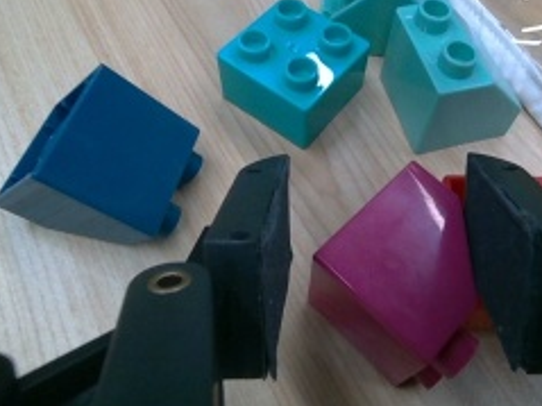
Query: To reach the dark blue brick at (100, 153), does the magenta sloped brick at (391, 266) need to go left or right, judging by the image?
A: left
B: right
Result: A
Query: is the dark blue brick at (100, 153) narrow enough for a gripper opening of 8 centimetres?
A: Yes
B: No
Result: A
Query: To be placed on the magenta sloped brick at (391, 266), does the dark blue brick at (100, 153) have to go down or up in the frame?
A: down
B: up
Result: A
